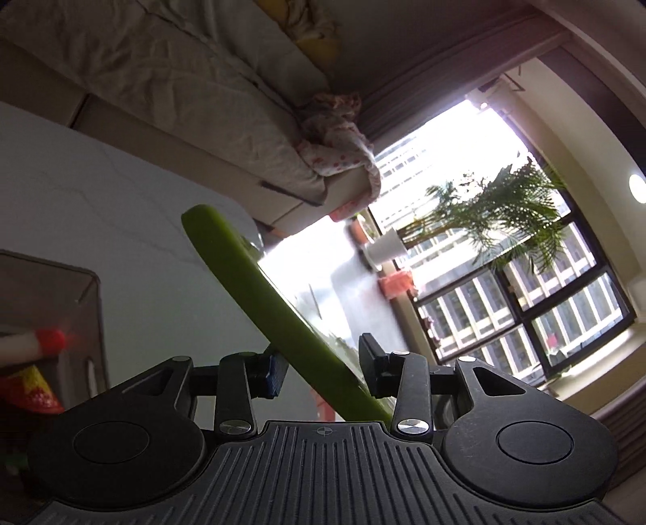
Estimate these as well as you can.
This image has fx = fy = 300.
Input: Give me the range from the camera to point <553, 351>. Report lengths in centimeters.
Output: About 216cm
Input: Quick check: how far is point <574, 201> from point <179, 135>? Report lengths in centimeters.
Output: About 340cm
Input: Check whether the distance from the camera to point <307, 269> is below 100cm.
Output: Nope
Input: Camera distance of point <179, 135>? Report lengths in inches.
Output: About 33in
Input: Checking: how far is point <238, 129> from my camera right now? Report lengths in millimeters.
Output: About 945mm
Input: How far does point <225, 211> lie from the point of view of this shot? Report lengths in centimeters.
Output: About 65cm
